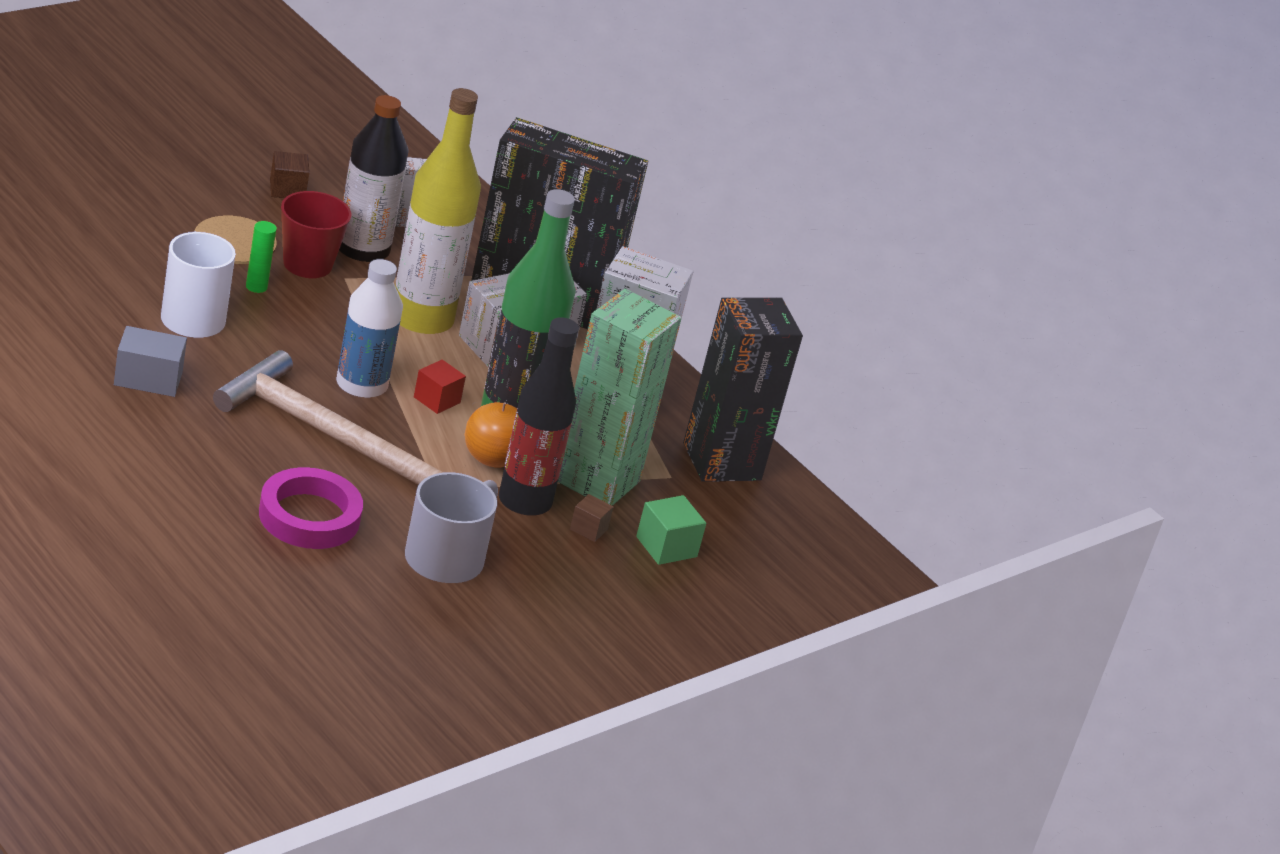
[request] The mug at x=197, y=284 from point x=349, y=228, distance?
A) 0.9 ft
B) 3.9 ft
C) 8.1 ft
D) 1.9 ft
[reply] A
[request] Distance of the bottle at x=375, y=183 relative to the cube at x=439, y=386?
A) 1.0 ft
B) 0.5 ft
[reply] A
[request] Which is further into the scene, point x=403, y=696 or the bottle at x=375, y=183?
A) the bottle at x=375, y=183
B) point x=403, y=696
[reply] A
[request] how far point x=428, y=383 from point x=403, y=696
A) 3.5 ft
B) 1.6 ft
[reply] B
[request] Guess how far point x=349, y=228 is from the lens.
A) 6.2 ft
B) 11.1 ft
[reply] B
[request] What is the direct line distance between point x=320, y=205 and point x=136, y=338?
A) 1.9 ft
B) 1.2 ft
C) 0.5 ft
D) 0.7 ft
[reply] B
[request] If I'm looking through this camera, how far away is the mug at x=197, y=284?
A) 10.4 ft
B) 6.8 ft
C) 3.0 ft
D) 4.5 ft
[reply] A
